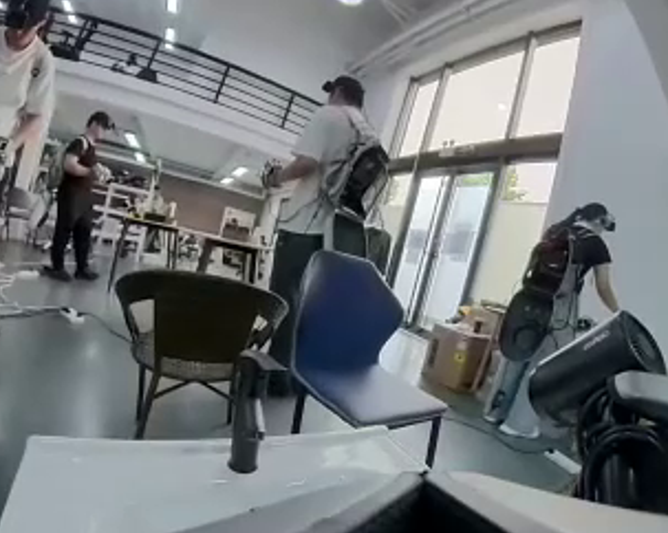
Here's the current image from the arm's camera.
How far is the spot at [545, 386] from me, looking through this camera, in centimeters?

25.5

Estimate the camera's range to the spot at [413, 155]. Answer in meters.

5.165

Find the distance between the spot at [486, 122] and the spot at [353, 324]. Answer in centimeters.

403.4

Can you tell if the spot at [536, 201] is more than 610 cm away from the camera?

no

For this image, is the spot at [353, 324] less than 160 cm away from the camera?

yes

